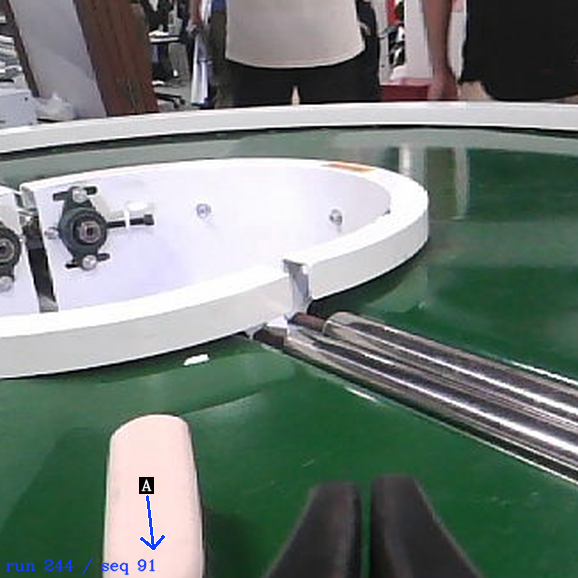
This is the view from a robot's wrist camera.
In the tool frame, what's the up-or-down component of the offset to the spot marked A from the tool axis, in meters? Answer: down 0.124
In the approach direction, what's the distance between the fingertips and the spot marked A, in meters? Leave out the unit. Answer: 0.174
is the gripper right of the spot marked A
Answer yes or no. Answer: Yes.
